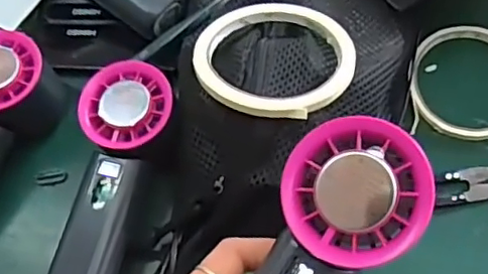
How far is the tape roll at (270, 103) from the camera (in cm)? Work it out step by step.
Edges: (190, 61), (356, 61)
True size ≈ 9.9 cm
Apparent size = 356 - 190 = 166 px
Focal length ≈ 610 px
Depth = focal length · true size / apparent size = 610 · 9.9 / 166 = 36.4 cm
